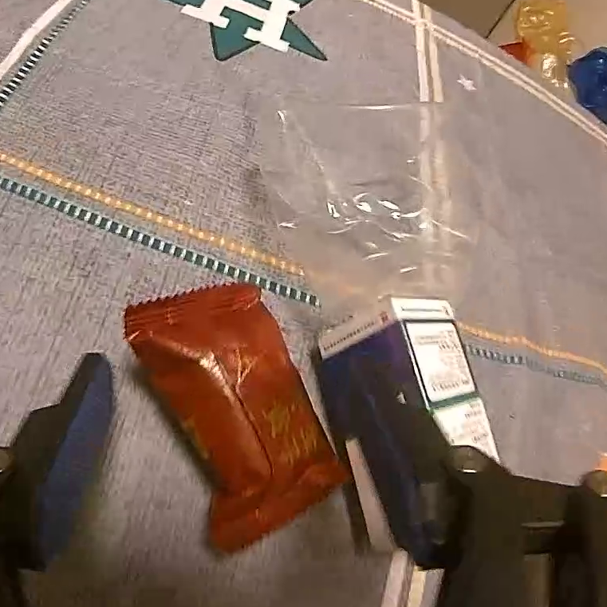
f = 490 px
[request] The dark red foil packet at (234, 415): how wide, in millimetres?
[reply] 36 mm
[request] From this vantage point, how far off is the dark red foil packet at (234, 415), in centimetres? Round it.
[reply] 12 cm
